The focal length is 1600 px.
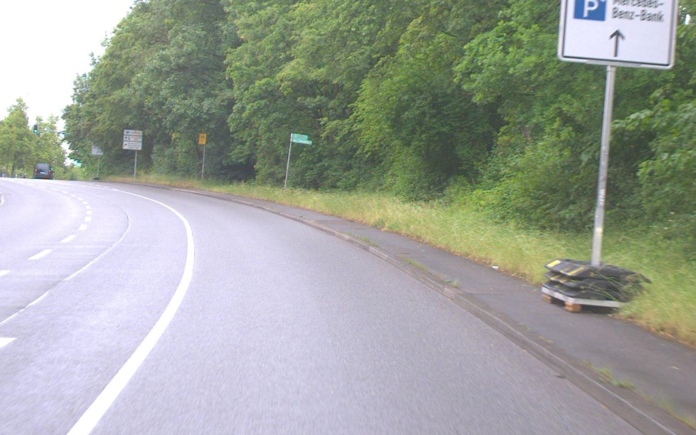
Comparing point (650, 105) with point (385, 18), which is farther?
point (385, 18)

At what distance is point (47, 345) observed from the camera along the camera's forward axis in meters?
13.8

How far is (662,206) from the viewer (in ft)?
86.3

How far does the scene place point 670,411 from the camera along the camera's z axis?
9.69 m

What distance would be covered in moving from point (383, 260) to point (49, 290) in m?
8.51

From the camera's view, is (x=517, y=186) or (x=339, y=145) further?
(x=339, y=145)

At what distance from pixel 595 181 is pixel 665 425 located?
21838mm

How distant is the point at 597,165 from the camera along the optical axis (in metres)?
30.9

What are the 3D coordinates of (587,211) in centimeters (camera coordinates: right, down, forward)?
(468, -11, 3131)

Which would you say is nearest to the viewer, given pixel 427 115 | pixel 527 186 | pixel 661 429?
pixel 661 429

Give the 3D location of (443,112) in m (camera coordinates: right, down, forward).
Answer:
(2.78, -3.05, 46.55)

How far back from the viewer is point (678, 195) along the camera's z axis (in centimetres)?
2574

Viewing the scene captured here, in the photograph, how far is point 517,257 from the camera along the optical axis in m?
23.7

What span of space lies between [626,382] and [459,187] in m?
38.0

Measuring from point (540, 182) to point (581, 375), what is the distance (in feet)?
75.7

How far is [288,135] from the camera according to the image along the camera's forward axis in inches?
2899

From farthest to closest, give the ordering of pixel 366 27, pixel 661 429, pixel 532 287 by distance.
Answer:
pixel 366 27
pixel 532 287
pixel 661 429

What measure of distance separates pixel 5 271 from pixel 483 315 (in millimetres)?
8644

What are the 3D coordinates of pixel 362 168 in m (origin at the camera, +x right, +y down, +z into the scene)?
(0.63, -2.10, 69.04)

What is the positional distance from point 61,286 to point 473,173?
29.4 meters

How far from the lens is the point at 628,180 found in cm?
2858

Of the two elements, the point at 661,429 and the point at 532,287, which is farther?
the point at 532,287

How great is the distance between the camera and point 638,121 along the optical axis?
2769 centimetres
